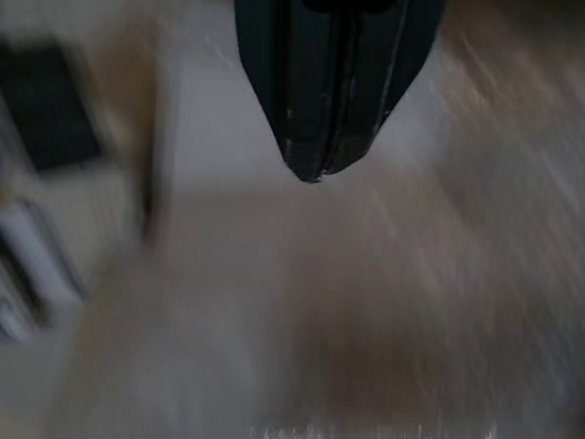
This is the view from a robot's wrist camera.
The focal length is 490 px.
At what distance from the camera does pixel (529, 349) appear?
Roughly 28.2 cm.
What's the camera depth reading for pixel (350, 301)?
Roughly 31.4 cm.
please estimate depth for pixel (94, 404)
Roughly 30.8 cm.
If I drew a straight line from pixel (193, 177) to pixel (194, 199), how long would it be?
Roughly 1.7 cm.
Could you check which is nearer to the camera, pixel (337, 136) or pixel (194, 199)?
Pixel (337, 136).
